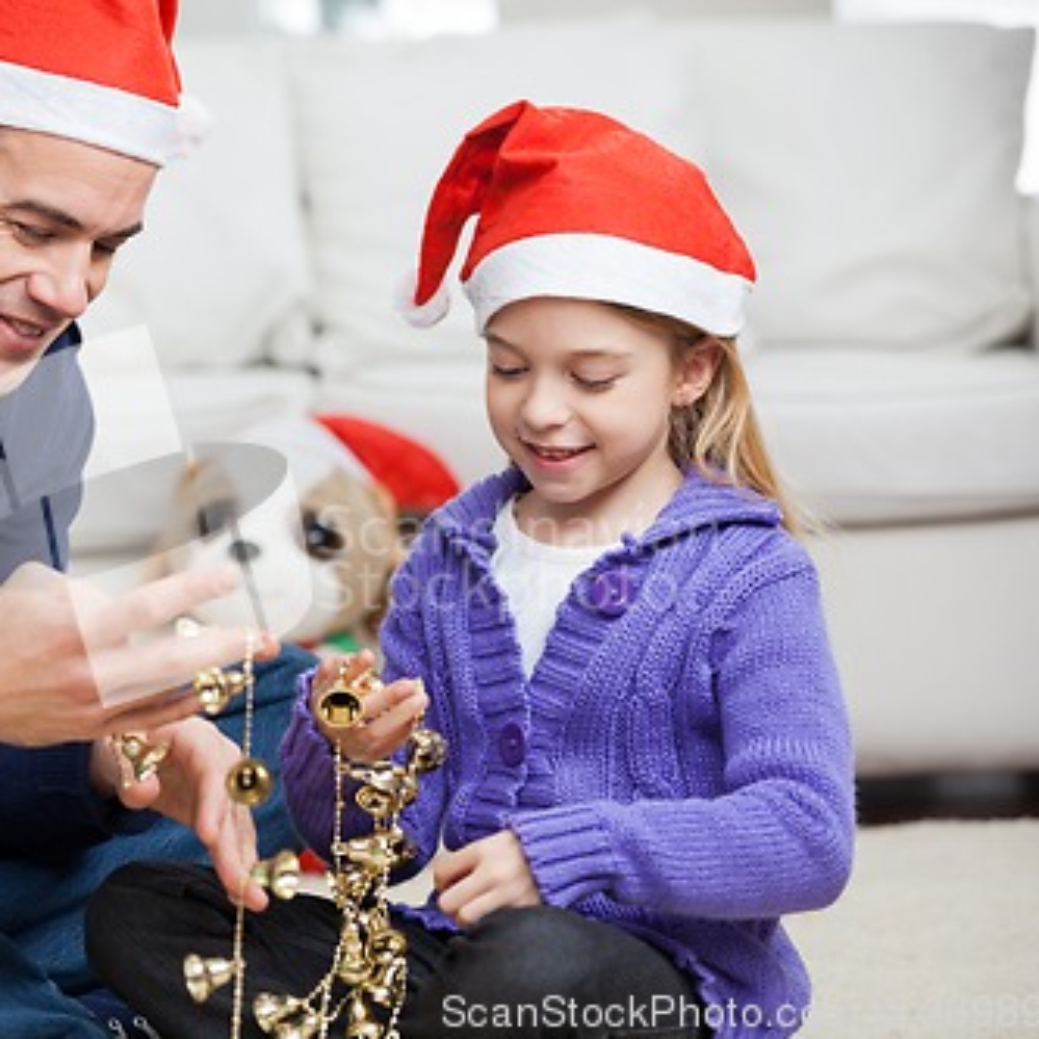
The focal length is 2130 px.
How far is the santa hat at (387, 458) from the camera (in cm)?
245.9
